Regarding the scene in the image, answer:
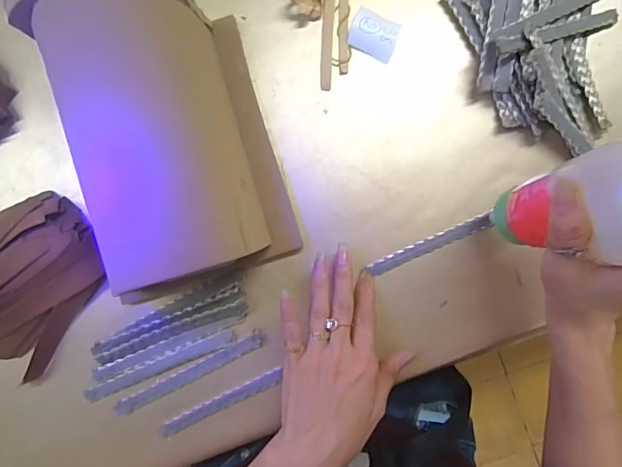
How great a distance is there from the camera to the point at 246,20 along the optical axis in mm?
354

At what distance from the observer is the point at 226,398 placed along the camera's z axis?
0.346m

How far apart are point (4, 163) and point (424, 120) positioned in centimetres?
36.1

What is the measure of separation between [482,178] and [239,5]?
25.8cm

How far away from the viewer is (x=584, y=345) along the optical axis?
0.947ft

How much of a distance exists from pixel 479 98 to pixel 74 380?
1.382 feet

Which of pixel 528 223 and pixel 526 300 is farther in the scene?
pixel 526 300

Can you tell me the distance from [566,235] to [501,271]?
12.7cm

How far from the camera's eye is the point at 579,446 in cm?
30.7

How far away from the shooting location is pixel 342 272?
328mm

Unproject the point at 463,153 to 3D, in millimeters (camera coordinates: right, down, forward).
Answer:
(132, -70, 358)

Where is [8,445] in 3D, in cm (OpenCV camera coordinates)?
(-26.0, 18.2, 35.1)

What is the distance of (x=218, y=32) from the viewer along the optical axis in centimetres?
33.7

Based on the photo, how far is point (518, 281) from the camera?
1.166 feet

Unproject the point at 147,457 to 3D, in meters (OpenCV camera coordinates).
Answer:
(-0.137, 0.187, 0.345)

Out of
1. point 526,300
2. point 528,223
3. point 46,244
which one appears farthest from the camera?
point 526,300

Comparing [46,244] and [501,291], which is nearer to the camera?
[46,244]

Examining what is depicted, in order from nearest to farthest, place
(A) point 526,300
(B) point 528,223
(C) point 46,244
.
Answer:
1. (B) point 528,223
2. (C) point 46,244
3. (A) point 526,300

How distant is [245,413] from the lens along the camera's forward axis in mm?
362

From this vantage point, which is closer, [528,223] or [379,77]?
[528,223]

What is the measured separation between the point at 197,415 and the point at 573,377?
0.948 feet

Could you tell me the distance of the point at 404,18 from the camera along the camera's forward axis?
1.179 ft

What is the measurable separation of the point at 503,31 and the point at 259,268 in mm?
274
